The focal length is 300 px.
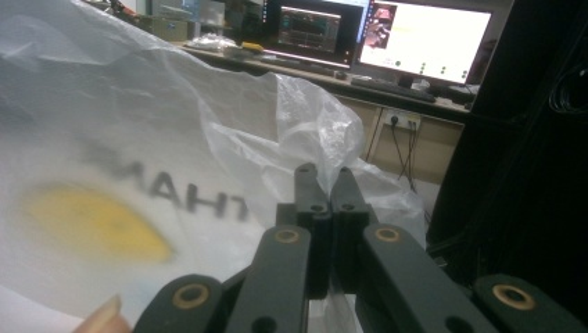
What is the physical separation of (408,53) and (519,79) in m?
0.732

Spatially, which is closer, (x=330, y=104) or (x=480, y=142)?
(x=330, y=104)

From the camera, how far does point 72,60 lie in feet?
0.605

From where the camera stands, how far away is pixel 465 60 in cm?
154.4

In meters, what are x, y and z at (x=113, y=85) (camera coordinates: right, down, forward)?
(-0.113, -0.052, 0.188)

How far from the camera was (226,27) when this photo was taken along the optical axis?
6.765 ft

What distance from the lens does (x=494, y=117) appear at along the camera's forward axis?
109.5cm

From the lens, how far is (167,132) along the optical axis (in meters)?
0.192

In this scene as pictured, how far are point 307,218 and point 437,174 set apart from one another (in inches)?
68.12

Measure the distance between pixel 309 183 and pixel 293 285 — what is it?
2.07 inches

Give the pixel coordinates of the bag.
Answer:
(210, 154)

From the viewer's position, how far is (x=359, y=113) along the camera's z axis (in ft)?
5.399

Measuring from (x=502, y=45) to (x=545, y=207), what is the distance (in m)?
0.576

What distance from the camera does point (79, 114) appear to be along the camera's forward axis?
0.189m

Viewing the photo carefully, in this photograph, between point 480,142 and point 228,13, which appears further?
point 228,13

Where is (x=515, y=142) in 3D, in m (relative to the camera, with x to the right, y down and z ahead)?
(0.795, -0.091, 1.069)

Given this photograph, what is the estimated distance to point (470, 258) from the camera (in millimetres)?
1218

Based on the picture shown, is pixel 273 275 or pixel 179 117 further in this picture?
pixel 179 117
